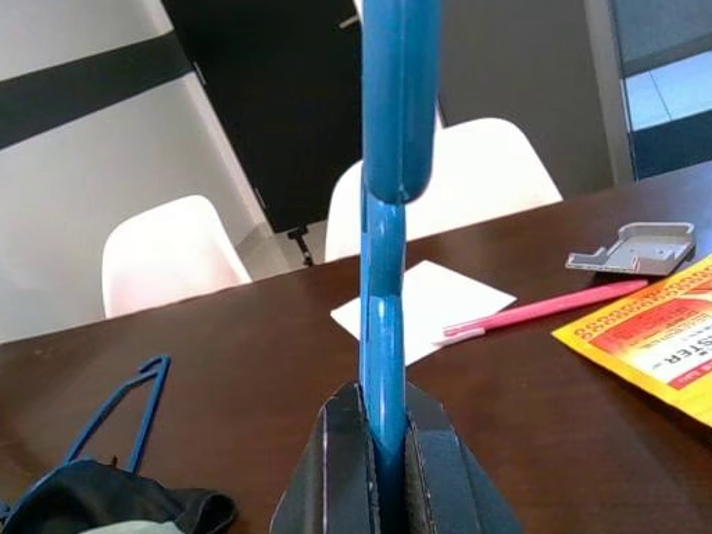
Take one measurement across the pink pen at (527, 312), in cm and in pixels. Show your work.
True size ≈ 13.3 cm
Endpoints: (444, 336), (646, 280)
Size in pixels = √((646 - 444)² + (336 - 280)²) = 210 px
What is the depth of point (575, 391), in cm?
30.7
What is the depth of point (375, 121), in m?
0.083
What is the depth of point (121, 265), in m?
0.941
